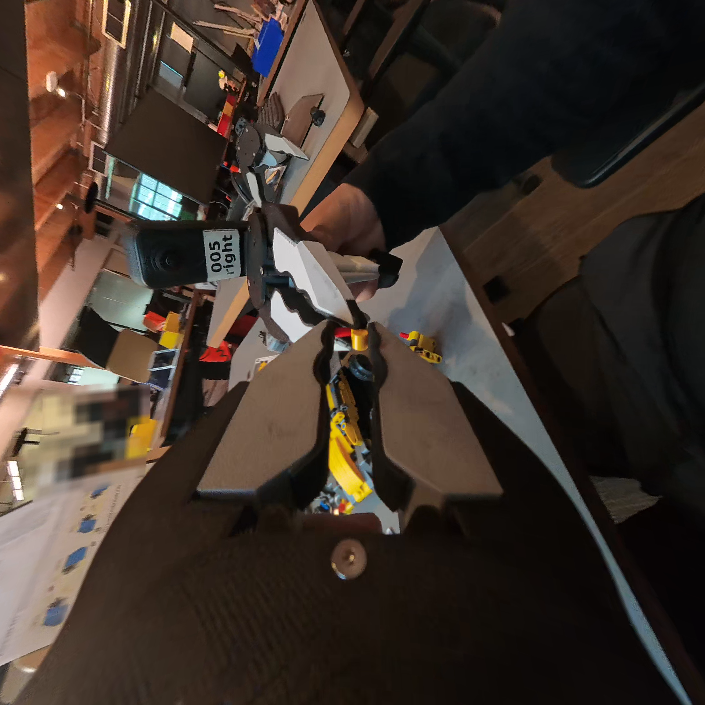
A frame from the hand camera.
extra camera distance the spot at pixel (233, 284) compared to the table near (458, 305) (m):
0.554
measured depth of the partly built yellow model near (343, 419) (m):
0.296
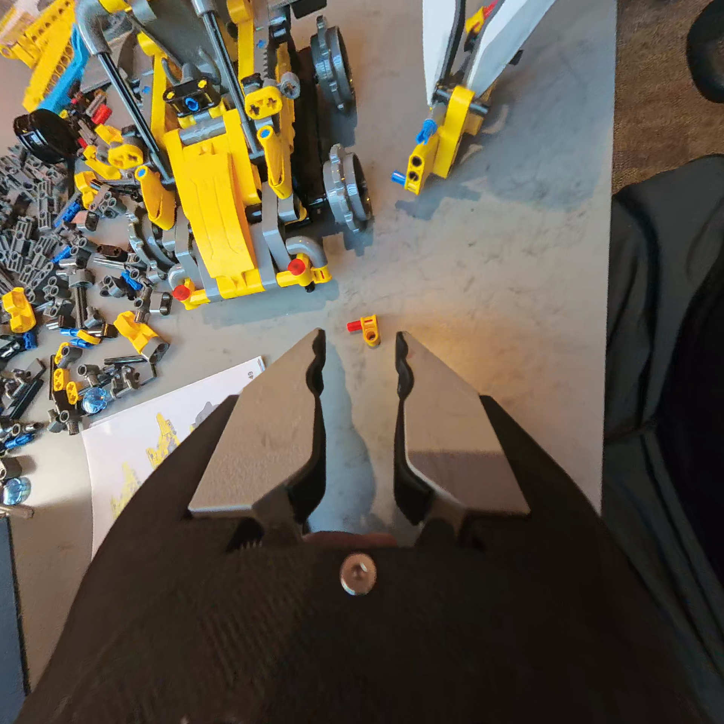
extra camera distance the open instruction booklet near (157, 423) compared to the half-built yellow tracked vehicle near (235, 164) (m):
0.040
measured depth of the red pin near (365, 325) (m):
0.154
